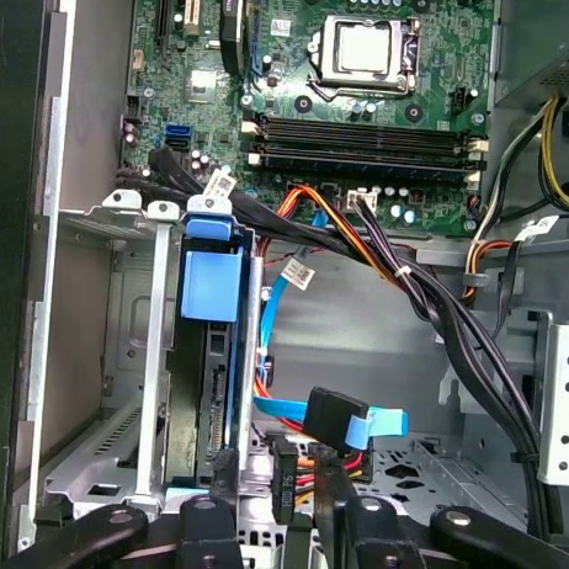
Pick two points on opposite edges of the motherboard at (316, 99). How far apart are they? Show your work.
Physical size ~ 24.6 cm
Endpoints: (128, 91), (487, 108)
Apparent size = sqrt((487 - 128)**2 + (108 - 91)**2) = 359 px
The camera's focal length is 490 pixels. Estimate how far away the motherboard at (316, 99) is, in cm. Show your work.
Depth = focal length * physical size / apparent size = 490 * 24.6 / 359 = 33.6 cm
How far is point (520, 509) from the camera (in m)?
0.253
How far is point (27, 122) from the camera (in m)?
0.174
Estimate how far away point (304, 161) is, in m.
0.311
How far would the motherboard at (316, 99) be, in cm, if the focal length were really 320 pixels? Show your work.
Depth = focal length * physical size / apparent size = 320 * 24.6 / 359 = 21.9 cm
